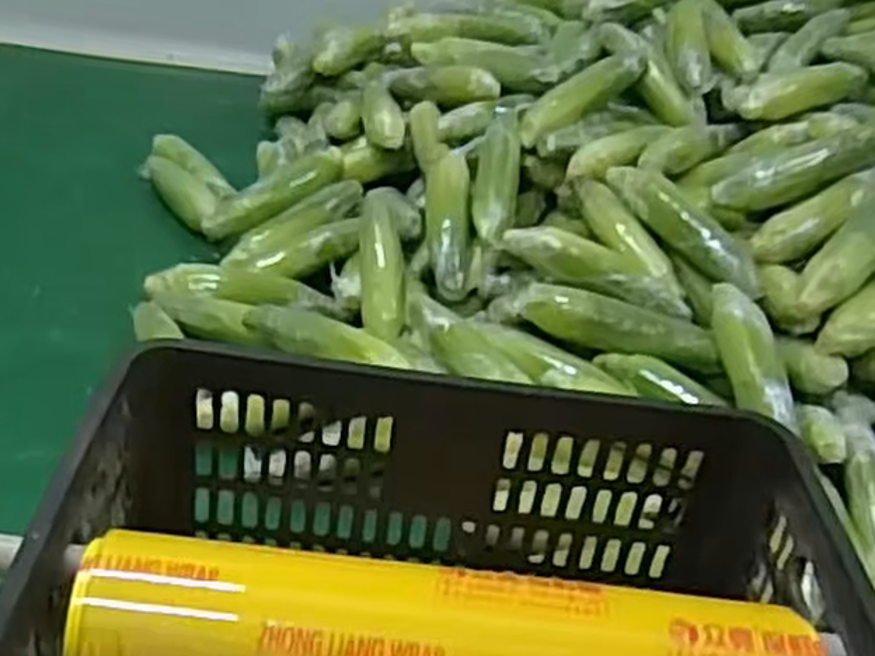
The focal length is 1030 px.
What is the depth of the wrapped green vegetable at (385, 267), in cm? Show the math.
Opposite edges: (380, 190), (385, 340)
Physical size ≈ 18.4 cm
Apparent size = sqrt((385 - 380)^2 + (340 - 190)^2) = 150 px
Depth = focal length * physical size / apparent size = 1030 * 18.4 / 150 = 126.3 cm
